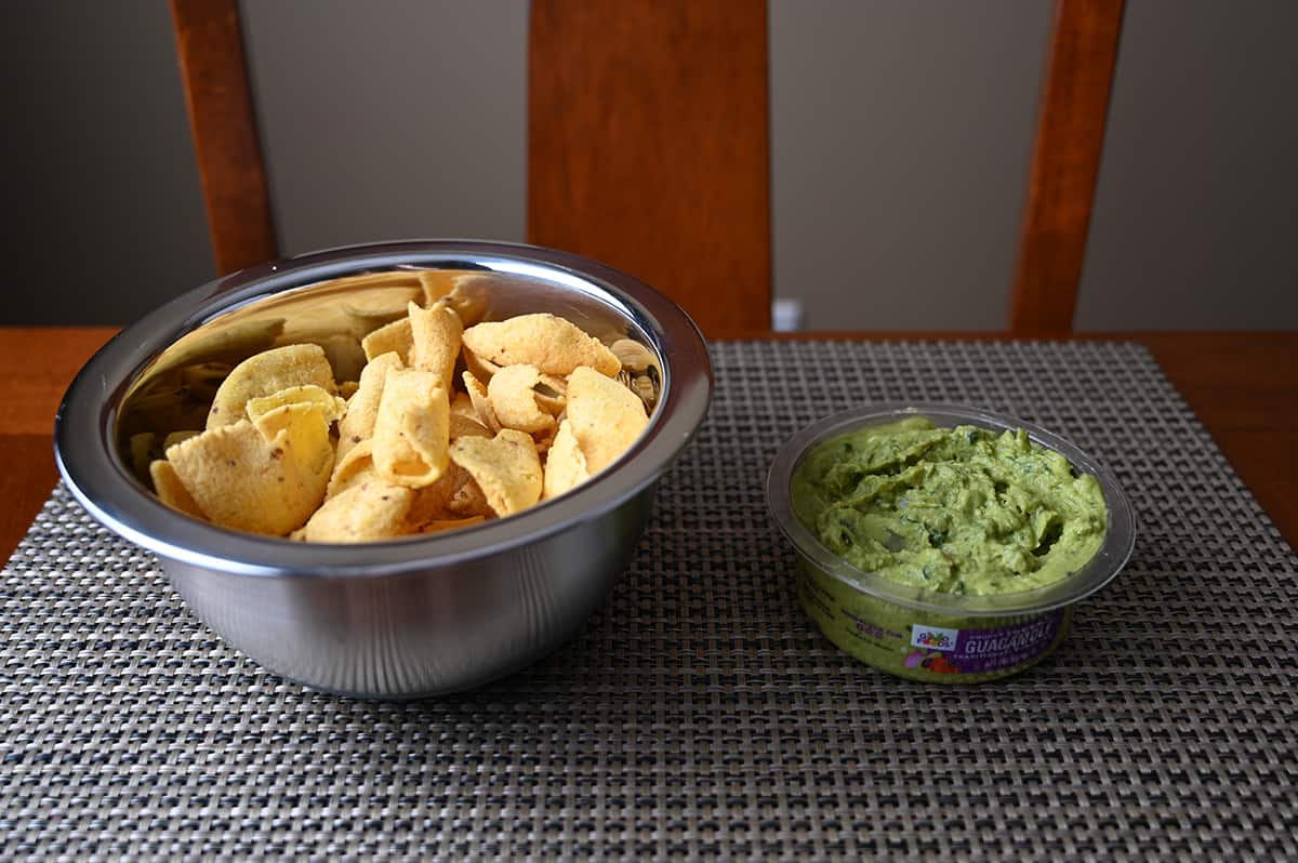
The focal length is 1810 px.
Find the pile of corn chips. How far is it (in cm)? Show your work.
Pixel: (409, 428)
Endpoints: (148, 475), (643, 377)
Size in the image = √((643 - 148)² + (475 - 377)²) = 505 px
Real size ≈ 16.7 cm
Depth = focal length × real size / size in the image = 1810 × 16.7 / 505 = 59.9 cm
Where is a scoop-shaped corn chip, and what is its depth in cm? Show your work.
Pixel: (259, 469)
Endpoints: (184, 486), (332, 454)
Size in the image = √((332 - 184)² + (486 - 454)²) = 151 px
Real size ≈ 4.8 cm
Depth = focal length × real size / size in the image = 1810 × 4.8 / 151 = 57.5 cm
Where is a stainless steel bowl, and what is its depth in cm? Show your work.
Pixel: (402, 579)
Endpoints: (70, 486), (677, 454)
Size in the image = √((677 - 70)² + (486 - 454)²) = 608 px
Real size ≈ 19.0 cm
Depth = focal length × real size / size in the image = 1810 × 19.0 / 608 = 56.6 cm
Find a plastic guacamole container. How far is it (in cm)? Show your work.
Pixel: (935, 614)
Endpoints: (777, 523), (1103, 585)
Size in the image = √((1103 - 777)² + (585 - 523)²) = 332 px
Real size ≈ 11.1 cm
Depth = focal length × real size / size in the image = 1810 × 11.1 / 332 = 60.5 cm
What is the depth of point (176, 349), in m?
0.638
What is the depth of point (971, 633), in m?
0.593
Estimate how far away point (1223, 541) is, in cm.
68.0
